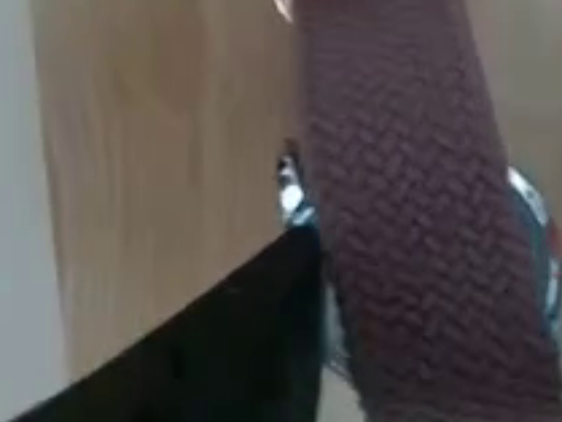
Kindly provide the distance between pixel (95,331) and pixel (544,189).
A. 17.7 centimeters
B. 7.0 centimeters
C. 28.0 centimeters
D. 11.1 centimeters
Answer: B
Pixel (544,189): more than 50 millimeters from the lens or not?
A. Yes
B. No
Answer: A
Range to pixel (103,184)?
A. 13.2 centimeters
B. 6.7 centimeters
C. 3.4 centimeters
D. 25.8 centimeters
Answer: A
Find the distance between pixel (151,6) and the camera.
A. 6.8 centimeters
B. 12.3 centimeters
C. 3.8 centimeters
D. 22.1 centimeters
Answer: B
